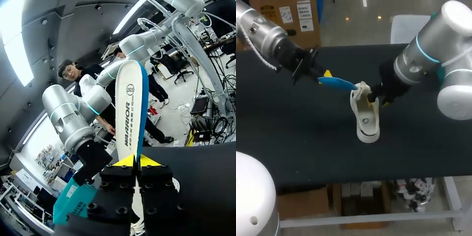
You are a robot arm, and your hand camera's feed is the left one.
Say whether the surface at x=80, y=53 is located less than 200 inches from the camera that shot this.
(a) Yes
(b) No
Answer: (a)
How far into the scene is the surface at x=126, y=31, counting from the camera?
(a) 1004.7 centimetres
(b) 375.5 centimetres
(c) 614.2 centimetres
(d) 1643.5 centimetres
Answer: (b)
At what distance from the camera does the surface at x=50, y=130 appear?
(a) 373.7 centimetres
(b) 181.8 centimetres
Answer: (a)
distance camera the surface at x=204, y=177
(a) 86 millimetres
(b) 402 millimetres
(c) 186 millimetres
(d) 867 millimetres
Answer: (c)
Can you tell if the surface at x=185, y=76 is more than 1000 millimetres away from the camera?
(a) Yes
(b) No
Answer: (a)
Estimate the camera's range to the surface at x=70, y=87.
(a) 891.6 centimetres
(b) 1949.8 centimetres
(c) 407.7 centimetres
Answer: (c)
